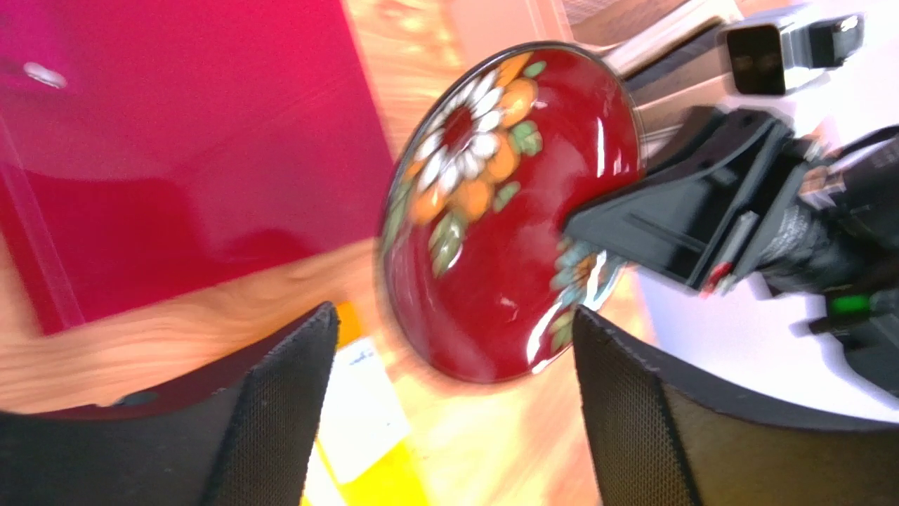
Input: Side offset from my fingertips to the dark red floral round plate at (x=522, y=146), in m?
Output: Right 0.027 m
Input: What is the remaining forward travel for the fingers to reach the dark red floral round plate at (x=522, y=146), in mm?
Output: 73 mm
